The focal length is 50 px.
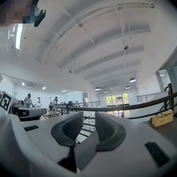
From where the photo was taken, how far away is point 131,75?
14.891 ft

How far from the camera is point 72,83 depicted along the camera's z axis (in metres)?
4.349

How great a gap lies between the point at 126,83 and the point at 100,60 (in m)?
4.403

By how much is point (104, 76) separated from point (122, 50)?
309.6 centimetres

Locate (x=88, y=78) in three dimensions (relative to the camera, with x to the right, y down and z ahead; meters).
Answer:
(0.058, -1.096, 5.492)

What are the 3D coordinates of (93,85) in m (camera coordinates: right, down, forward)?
(0.766, -0.419, 7.344)

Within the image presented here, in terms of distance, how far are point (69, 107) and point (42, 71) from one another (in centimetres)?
294.5

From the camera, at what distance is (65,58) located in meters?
2.786

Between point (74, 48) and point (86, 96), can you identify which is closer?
point (74, 48)

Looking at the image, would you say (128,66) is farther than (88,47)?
Yes

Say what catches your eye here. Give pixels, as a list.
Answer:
- box [162, 119]

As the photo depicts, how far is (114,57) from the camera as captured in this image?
9.336ft

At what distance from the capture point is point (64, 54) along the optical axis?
244.1 centimetres

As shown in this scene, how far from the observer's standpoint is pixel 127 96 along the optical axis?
5.065 meters

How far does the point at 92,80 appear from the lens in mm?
6265

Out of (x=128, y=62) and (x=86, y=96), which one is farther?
(x=86, y=96)

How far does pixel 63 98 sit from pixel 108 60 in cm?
589.2

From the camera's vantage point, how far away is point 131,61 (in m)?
3.132
